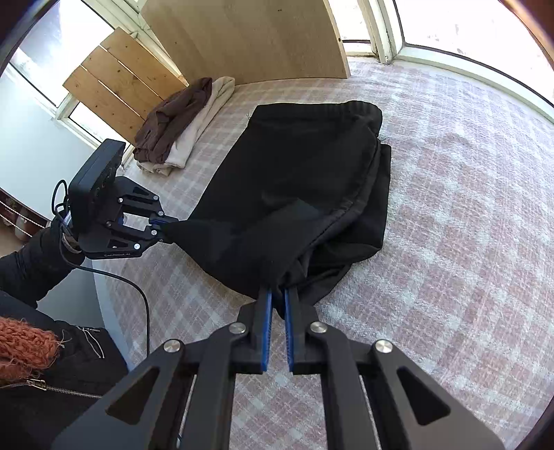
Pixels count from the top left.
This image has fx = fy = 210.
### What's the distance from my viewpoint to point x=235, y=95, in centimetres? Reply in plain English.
Point x=235, y=95 lies at roughly 39.8 centimetres from the camera.

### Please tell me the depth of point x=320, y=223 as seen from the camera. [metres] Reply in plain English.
Along the camera's viewing axis, point x=320, y=223 is 0.149 metres out.

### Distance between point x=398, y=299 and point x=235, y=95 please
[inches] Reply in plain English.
Straight-line distance, point x=398, y=299 to point x=235, y=95: 18.8 inches.

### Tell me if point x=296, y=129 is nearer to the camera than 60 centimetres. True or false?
True.

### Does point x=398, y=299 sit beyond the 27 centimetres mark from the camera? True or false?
False.

